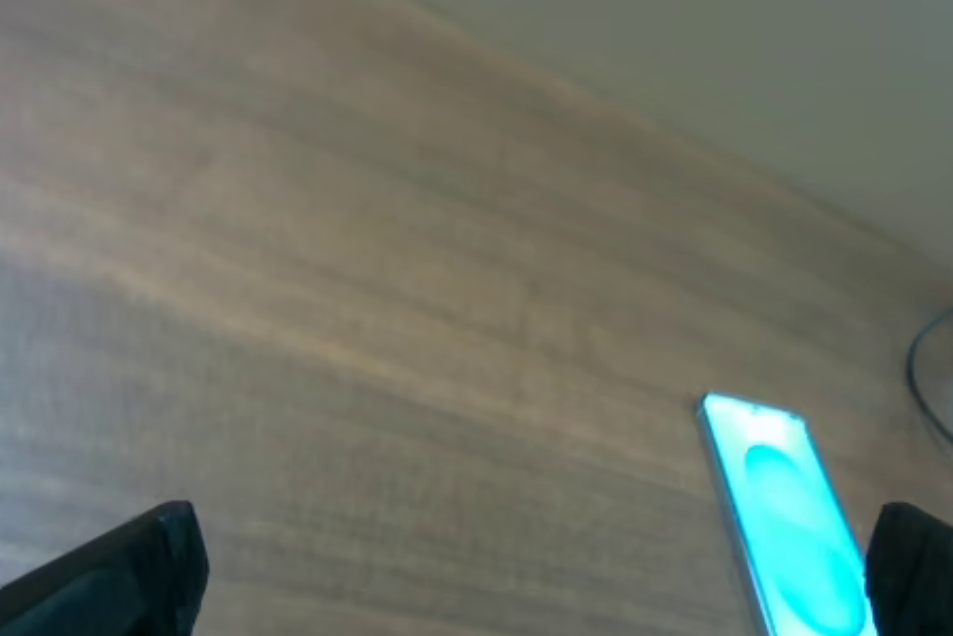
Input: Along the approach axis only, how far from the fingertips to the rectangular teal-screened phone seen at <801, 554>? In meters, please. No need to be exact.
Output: 0.15 m more.
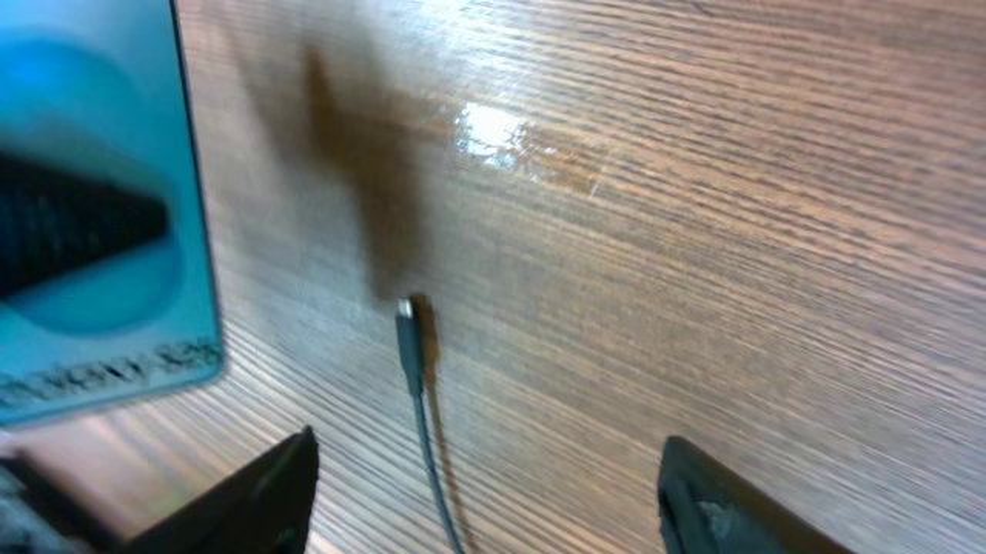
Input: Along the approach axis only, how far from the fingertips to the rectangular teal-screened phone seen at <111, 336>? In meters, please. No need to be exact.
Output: 0.06 m more.
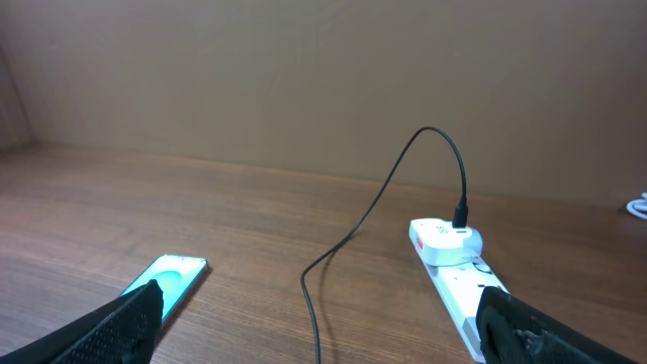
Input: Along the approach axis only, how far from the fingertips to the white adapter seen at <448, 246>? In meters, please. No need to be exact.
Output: 0.22 m more.
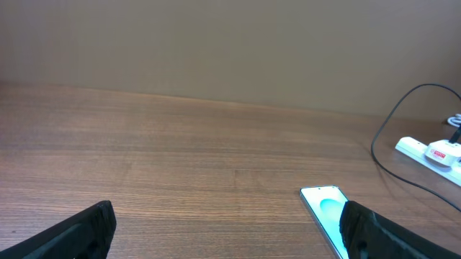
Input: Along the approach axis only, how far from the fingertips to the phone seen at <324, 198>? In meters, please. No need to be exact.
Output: 0.20 m more.
